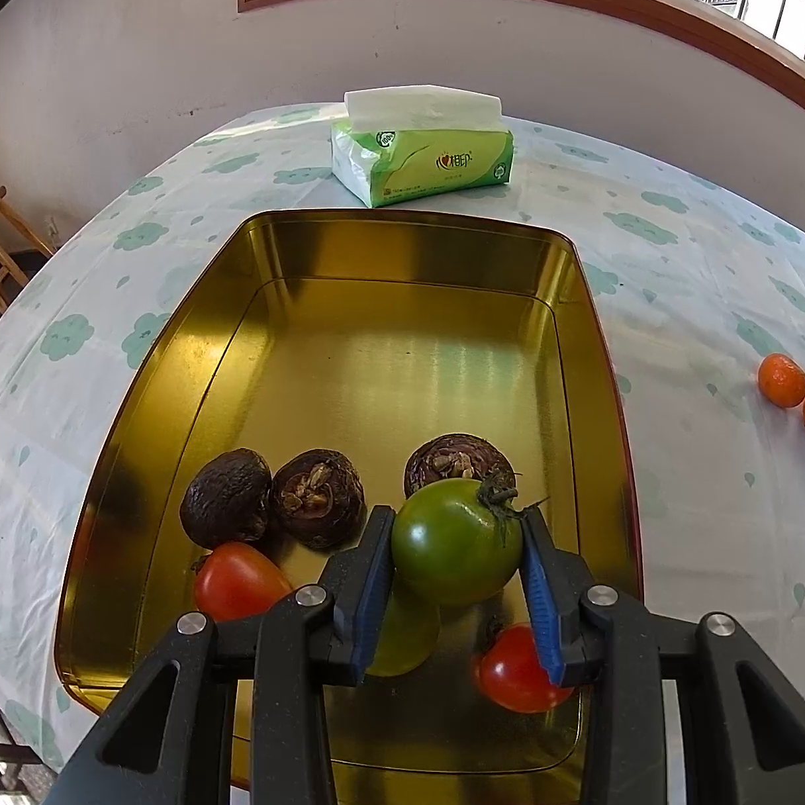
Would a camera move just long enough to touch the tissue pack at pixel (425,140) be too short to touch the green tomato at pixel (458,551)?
No
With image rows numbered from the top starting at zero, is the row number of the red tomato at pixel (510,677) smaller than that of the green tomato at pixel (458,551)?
No
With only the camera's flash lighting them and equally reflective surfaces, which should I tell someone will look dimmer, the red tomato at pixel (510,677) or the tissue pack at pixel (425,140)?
The tissue pack
